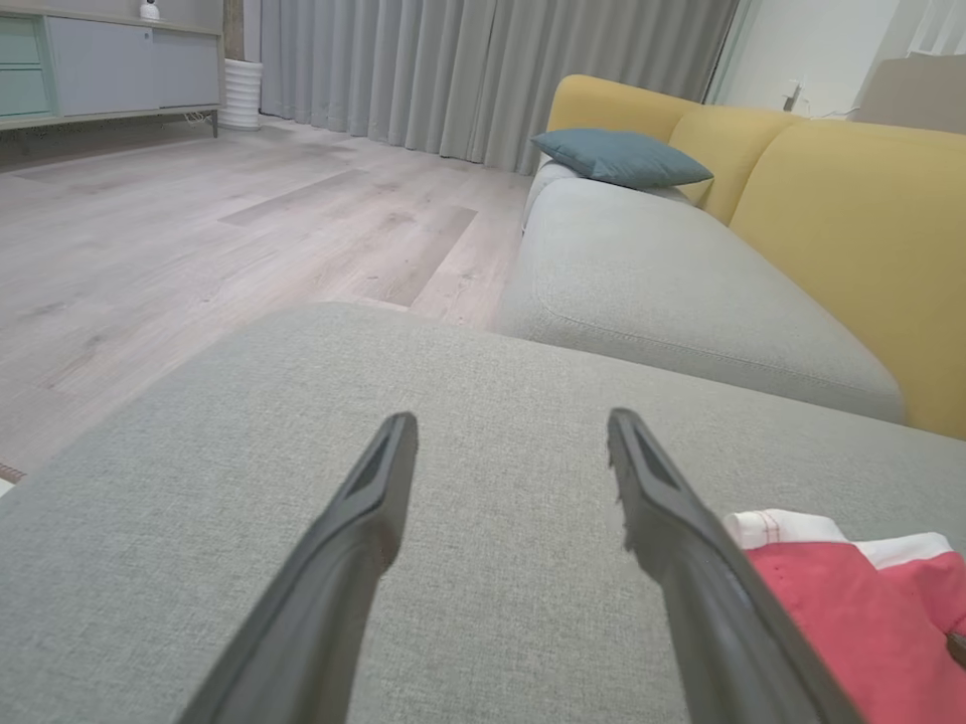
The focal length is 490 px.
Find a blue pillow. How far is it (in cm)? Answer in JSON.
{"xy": [622, 158], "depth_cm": 157.3}
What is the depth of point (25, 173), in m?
1.576
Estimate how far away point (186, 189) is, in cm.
176.2
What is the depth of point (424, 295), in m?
1.389
